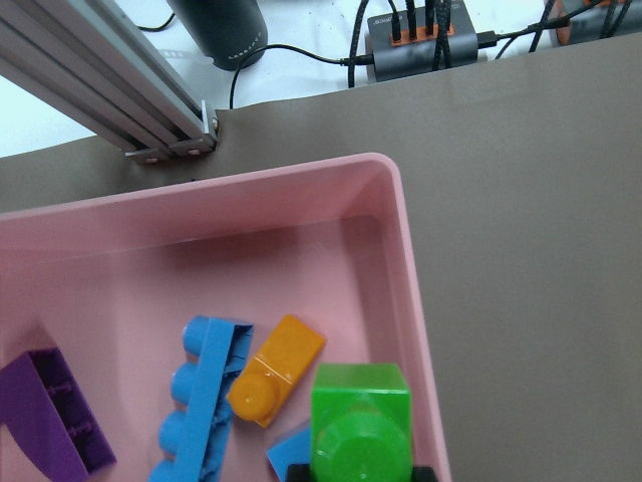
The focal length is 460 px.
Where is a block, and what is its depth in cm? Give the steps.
Location: (282, 360)
Edges: (241, 418), (305, 324)
Span in the image = sqrt((305 - 241)^2 + (418 - 324)^2) = 114 px
Real span: about 7.4 cm
Distance from the camera = focal length * real span / span in the image = 460 * 7.4 / 114 = 29.9 cm
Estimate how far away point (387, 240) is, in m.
0.32
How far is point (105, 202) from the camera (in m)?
0.25
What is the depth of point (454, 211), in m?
0.34
